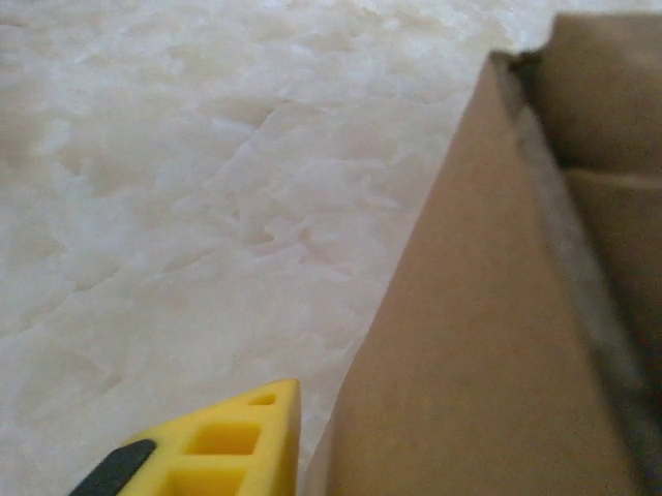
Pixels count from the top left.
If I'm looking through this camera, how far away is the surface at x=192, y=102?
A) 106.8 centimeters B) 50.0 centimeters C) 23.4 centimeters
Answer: C)
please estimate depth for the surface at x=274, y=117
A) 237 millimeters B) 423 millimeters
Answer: A)
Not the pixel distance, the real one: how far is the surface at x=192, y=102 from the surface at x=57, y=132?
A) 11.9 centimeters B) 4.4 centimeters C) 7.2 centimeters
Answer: C)
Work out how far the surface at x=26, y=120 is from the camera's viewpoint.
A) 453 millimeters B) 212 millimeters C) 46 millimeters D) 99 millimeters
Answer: B)
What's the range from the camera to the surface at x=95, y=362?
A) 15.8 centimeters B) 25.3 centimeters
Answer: A)
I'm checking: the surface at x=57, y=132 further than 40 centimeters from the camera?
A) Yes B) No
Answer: B)
